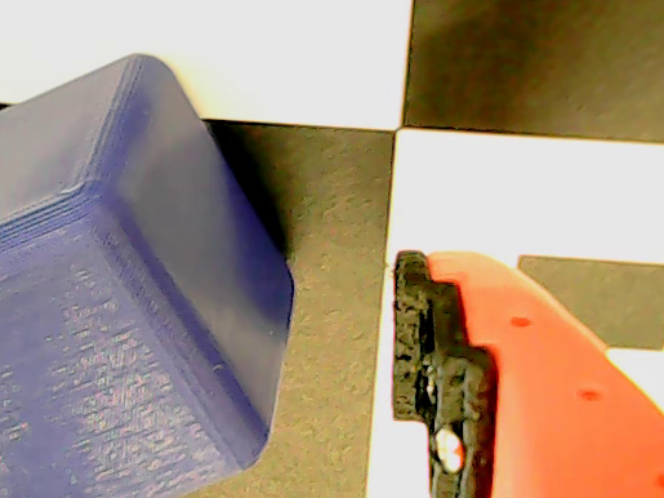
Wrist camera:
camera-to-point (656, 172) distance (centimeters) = 9.7
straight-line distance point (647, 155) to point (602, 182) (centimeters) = 0.6
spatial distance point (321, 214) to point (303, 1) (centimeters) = 2.5
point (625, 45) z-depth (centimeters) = 9.2
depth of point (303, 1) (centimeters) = 9.2
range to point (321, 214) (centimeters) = 10.3
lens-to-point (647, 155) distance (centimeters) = 9.7
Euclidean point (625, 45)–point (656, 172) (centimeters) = 1.6
